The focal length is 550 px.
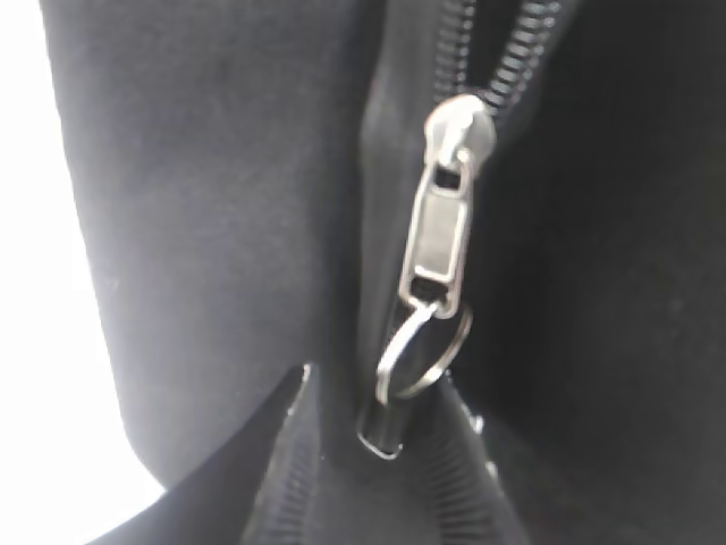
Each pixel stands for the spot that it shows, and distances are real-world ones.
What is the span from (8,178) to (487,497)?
27.9 centimetres

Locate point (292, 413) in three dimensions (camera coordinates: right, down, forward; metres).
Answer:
(-0.012, 0.026, 0.093)

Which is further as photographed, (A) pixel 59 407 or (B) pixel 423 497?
(A) pixel 59 407

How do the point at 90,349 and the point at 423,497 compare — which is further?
the point at 90,349

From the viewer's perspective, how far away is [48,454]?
0.184 m

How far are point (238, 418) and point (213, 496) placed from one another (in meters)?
0.089

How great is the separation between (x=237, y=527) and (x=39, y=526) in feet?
0.480

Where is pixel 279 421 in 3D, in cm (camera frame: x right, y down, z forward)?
(-1.4, 2.7, 9.0)

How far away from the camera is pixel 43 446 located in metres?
0.186

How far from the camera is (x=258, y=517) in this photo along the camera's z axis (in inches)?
2.61

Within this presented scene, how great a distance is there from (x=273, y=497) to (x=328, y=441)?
7.2 centimetres

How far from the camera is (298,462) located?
92 mm

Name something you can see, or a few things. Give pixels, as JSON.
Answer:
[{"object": "silver zipper slider", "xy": [440, 226]}]

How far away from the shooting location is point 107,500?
0.579 feet

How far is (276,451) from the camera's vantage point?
0.082 m

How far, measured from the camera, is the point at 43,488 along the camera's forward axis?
177mm

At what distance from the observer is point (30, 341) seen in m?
0.213

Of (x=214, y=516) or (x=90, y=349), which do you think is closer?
(x=214, y=516)
